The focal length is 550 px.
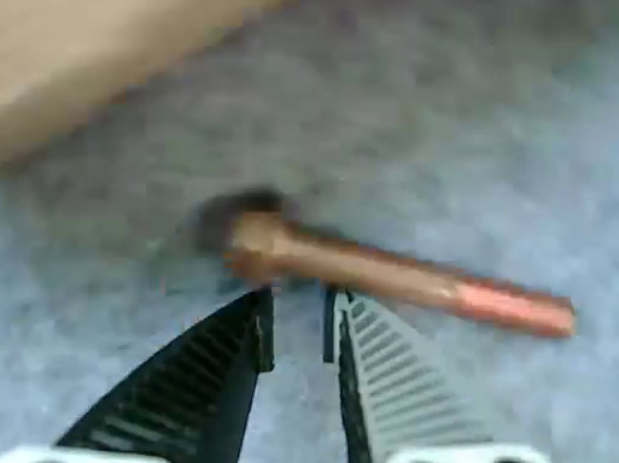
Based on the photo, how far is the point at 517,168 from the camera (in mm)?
108

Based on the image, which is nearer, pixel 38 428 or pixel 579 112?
pixel 579 112

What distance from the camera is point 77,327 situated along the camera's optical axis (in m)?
0.12

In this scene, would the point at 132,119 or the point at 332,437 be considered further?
the point at 332,437

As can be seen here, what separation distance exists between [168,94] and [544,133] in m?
0.07

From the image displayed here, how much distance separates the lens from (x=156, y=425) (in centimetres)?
8.5

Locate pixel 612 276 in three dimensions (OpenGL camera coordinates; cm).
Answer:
(6.3, -0.9, -11.7)

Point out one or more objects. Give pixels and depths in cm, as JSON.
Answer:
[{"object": "carpet", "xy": [543, 111], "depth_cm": 10.4}]

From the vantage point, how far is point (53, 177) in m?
0.11

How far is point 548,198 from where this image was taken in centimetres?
11.0

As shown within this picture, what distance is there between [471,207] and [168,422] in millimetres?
69

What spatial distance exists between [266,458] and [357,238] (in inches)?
2.48

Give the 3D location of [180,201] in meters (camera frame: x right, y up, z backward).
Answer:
(-0.027, 0.006, -0.113)

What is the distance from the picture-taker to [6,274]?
0.12 meters

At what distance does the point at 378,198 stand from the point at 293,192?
0.056 ft

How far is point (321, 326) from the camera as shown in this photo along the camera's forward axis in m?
0.12

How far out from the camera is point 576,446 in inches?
5.30
